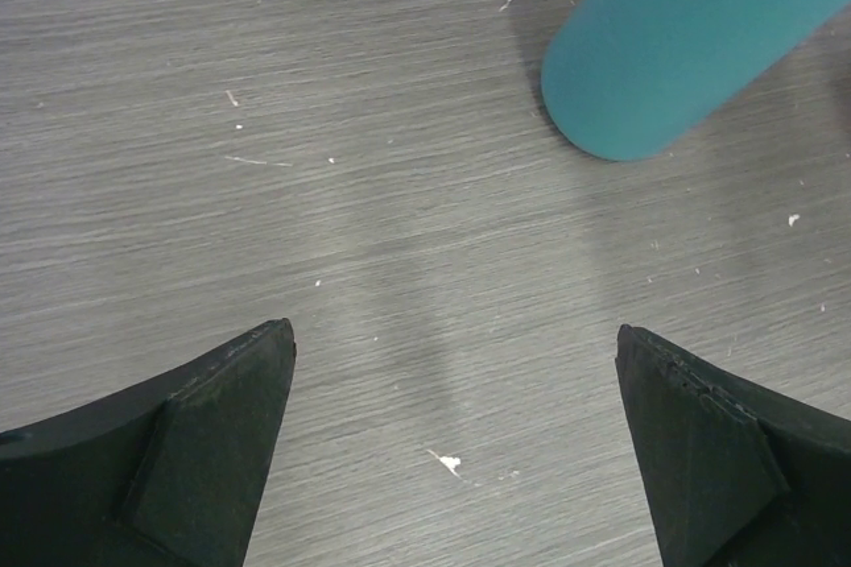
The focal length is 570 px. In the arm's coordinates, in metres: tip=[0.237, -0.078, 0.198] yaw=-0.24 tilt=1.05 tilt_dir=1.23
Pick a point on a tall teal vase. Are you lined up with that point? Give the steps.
Tall teal vase: at (694, 15)
Spot straight below the gripper: (403, 346)
Gap right in the image ≈ 0.105 m
Gap up in the image ≈ 0.128 m
Image right, in the arm's axes = (cos(yaw), sin(yaw)) = (cos(-0.24), sin(-0.24)) = (0.971, -0.238)
Image up, in the arm's axes = (-sin(yaw), cos(yaw)) = (0.238, 0.971)
Move = gap right × image right + gap up × image up = 0.105 × (0.971, -0.238) + 0.128 × (0.238, 0.971) = (0.132, 0.099) m
Target = tip + move = (0.237, -0.078) + (0.132, 0.099) = (0.369, 0.021) m
Length of the move = √(0.132² + 0.099²) = 0.165 m
Lined up (within 0.02 m)? 0.165 ≥ 0.02, so no
